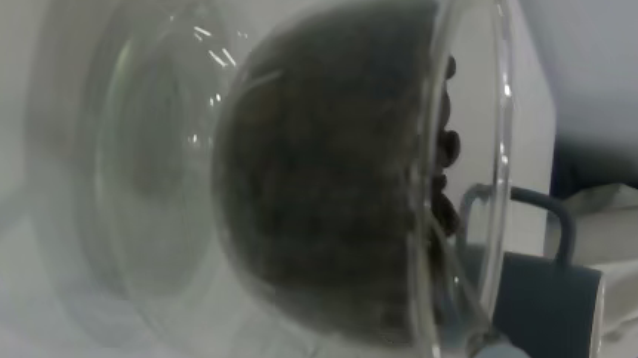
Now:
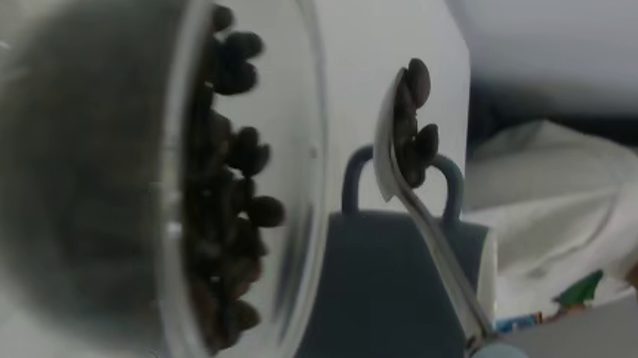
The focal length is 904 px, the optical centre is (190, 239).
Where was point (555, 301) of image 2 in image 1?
out of view
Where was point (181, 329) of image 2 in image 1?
[418, 299]
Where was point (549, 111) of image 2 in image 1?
[628, 176]
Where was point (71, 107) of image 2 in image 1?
[328, 102]
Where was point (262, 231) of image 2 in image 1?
[450, 235]
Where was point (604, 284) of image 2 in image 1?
out of view
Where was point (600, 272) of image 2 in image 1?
out of view
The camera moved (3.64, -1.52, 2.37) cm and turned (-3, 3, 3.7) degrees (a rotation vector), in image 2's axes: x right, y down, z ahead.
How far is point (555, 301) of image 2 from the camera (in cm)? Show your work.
Same point in image 1: out of view, so can't triangulate
Depth by eye ≈ 130.2 cm
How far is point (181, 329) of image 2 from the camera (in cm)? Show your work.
Same point in image 1: (418, 299)
Lens distortion: small
Without the rotation = (418, 299) rotated by (3, -3, -3.7) degrees = (370, 238)
Parallax in x = 370 − 181 = 189 px
Pixels from centre = 370 − 190 = 180 px
Depth = (focal length × move right − pixels from centre × move ahead) ÷ parallax = (904 × 3.64 − 180 × 2.37) ÷ 189 = (3290.56 − 426.6) ÷ 189 = 2863.96 ÷ 189 = 15.2 cm
